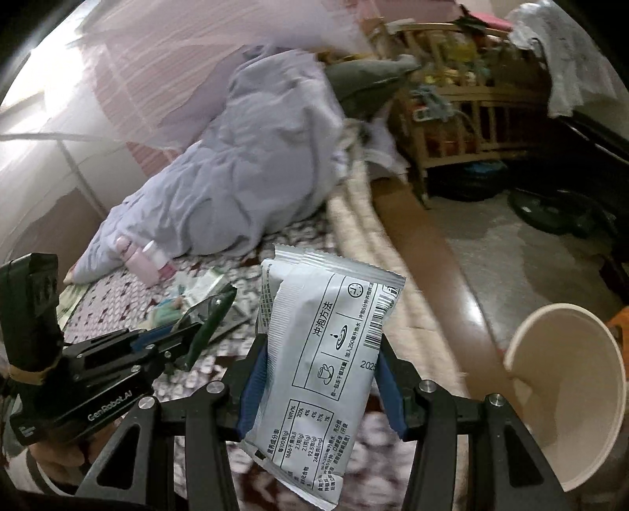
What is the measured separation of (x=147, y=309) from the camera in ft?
1.512

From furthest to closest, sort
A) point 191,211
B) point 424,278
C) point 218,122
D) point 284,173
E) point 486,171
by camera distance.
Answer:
point 486,171 > point 218,122 > point 191,211 > point 284,173 > point 424,278

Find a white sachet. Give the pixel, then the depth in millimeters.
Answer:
[326, 365], 95 millimeters

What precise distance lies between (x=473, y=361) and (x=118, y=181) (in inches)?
89.96

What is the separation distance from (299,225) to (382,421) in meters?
0.320

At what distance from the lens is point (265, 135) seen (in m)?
0.298

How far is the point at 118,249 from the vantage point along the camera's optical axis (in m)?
0.471

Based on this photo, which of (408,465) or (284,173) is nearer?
(408,465)

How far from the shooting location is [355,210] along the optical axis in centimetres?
29.6

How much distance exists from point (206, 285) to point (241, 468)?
29.0cm

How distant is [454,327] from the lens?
0.199m

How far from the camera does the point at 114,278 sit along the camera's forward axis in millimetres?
772

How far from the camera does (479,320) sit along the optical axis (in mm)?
193

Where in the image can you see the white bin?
(566, 400)

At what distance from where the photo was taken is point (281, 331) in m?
0.099

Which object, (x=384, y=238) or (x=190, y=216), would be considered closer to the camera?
(x=384, y=238)

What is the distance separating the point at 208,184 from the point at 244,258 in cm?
16.0

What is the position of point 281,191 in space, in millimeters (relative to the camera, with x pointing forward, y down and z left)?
(331, -126, 50)

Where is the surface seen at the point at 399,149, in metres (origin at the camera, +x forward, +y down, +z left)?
(1.056, -0.657, -0.420)
